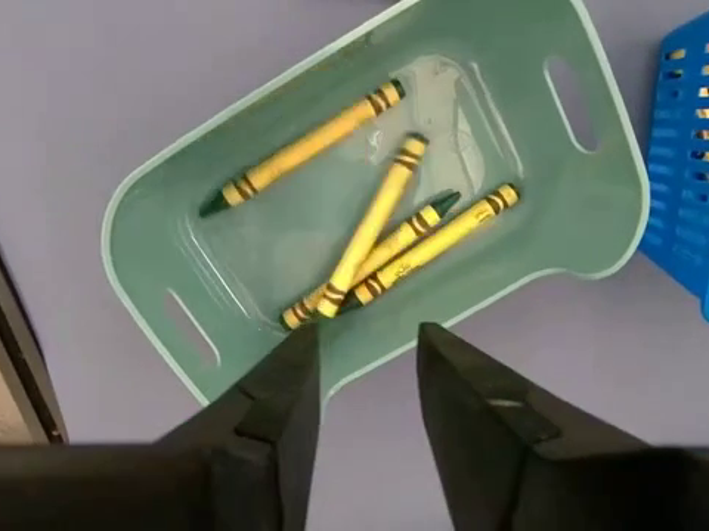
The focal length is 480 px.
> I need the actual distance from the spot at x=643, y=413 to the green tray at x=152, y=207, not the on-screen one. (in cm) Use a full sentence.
The spot at x=643, y=413 and the green tray at x=152, y=207 are 24.6 cm apart.
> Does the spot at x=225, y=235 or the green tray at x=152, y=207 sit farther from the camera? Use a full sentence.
Between the spot at x=225, y=235 and the green tray at x=152, y=207, the object deeper in the scene is the spot at x=225, y=235.
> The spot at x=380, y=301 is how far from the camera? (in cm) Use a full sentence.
In camera coordinates, the spot at x=380, y=301 has a depth of 20.9 cm.
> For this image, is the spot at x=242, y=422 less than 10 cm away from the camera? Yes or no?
Yes.
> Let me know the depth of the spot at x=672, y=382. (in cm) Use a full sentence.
Seen from the camera, the spot at x=672, y=382 lies at a depth of 24.3 cm.
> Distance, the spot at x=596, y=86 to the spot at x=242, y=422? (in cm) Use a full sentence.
The real-world distance between the spot at x=596, y=86 and the spot at x=242, y=422 is approximately 13.7 cm.
